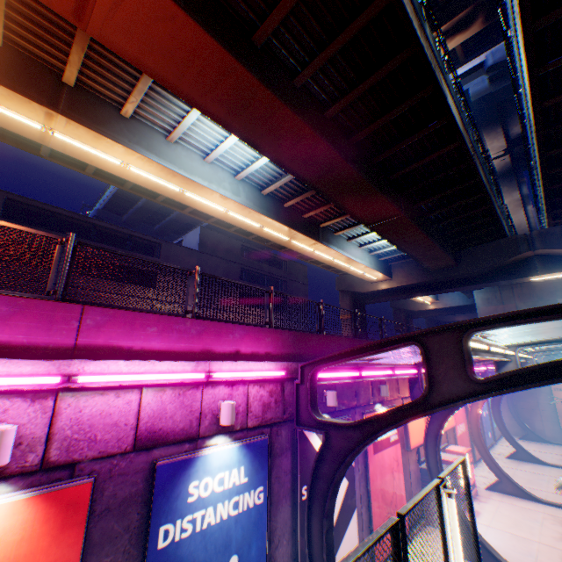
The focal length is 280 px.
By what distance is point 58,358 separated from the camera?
13.9 feet

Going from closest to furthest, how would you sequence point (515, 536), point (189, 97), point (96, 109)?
1. point (189, 97)
2. point (96, 109)
3. point (515, 536)

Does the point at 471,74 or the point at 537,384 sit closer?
the point at 537,384

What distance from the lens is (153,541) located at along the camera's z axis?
4.53 meters

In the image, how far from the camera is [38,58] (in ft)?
29.0

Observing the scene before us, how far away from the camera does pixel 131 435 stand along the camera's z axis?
4.68m

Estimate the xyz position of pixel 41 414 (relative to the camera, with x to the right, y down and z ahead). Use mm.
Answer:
(-3363, 1870, 3949)

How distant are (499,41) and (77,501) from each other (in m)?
34.8

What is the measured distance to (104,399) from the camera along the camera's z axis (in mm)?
4512

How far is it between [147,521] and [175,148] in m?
12.2

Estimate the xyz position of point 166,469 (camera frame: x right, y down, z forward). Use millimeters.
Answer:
(-1988, 3268, 4875)

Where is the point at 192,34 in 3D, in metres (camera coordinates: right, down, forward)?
(-2.14, -5.97, 6.81)

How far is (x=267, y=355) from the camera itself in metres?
7.24

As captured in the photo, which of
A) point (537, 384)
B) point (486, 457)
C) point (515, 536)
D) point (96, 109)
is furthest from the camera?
point (486, 457)

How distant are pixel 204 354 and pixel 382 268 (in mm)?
22222

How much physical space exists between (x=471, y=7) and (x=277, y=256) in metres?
28.7

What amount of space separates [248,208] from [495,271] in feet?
66.3

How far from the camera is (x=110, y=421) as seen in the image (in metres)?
4.51

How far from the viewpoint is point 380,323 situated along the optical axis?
1374 centimetres

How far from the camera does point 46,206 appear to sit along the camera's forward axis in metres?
21.5

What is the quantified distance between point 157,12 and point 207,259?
25.5m

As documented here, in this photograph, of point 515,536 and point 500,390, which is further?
point 515,536

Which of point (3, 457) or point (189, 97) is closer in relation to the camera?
point (3, 457)
